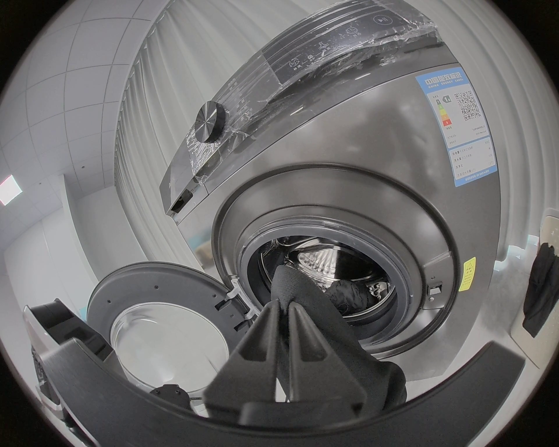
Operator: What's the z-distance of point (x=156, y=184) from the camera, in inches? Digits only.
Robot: 44.9
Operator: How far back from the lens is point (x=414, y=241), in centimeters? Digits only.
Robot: 13.8
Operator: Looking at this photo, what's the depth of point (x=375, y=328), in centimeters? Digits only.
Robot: 23.7
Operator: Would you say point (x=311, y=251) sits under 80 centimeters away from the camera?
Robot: yes
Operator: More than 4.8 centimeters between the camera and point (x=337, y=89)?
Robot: yes
